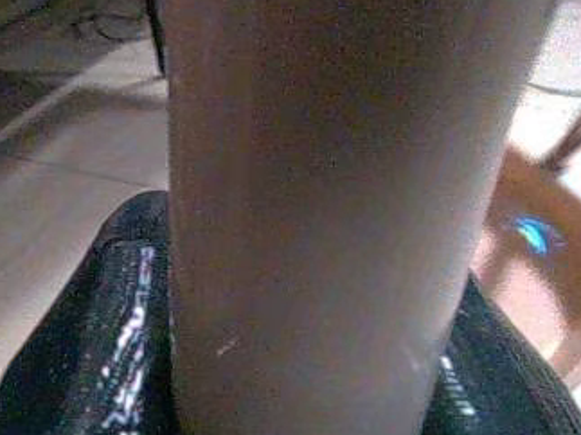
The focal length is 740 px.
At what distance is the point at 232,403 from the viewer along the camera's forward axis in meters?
0.059

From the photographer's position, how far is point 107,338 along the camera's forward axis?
0.196ft

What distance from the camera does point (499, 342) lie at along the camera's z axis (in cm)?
6.4

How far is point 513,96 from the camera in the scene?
0.062 meters

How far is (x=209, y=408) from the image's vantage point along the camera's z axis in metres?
0.061

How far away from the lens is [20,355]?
6.4 centimetres

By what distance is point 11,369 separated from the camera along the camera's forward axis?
0.063 metres

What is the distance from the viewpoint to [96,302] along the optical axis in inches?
2.47

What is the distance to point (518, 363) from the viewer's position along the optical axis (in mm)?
64
